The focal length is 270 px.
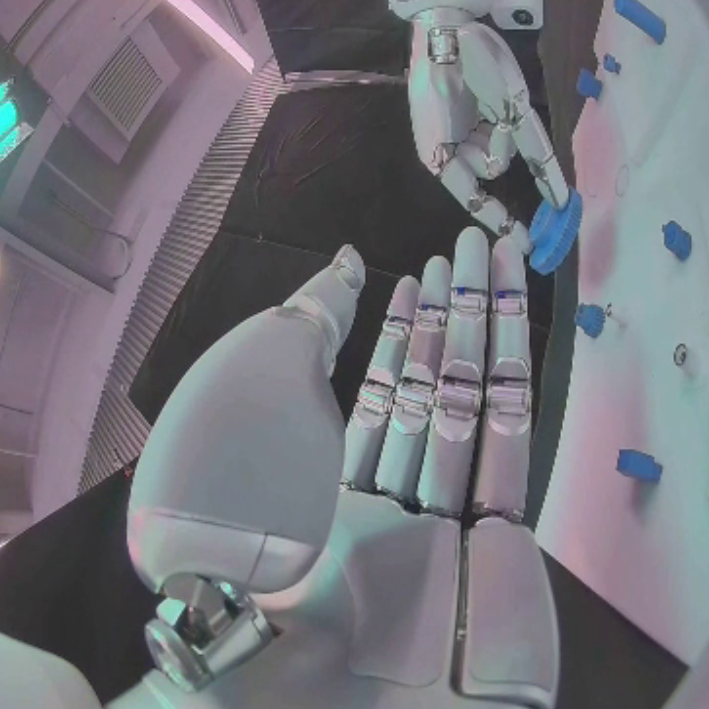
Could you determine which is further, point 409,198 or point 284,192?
point 284,192

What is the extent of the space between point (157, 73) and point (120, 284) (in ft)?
4.479

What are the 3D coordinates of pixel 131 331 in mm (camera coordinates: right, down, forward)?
(-1228, -92, 1137)

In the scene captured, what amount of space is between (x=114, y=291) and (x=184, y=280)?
27.07 inches

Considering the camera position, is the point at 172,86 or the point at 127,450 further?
the point at 172,86

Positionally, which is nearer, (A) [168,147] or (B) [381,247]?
(B) [381,247]

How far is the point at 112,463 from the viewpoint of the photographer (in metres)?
0.930

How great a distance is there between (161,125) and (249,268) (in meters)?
1.501

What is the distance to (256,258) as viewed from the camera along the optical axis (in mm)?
954

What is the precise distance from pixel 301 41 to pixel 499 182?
1131 millimetres

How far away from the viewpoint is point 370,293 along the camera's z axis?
788mm

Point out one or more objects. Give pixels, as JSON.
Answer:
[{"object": "gear", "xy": [555, 231]}]

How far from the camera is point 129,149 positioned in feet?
4.066

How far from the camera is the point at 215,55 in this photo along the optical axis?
1444 millimetres

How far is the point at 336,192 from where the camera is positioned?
91.4 cm

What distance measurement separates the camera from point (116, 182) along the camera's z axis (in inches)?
47.70

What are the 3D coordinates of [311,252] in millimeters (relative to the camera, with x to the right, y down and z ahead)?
(-146, -284, 885)

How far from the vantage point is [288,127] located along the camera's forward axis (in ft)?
3.614
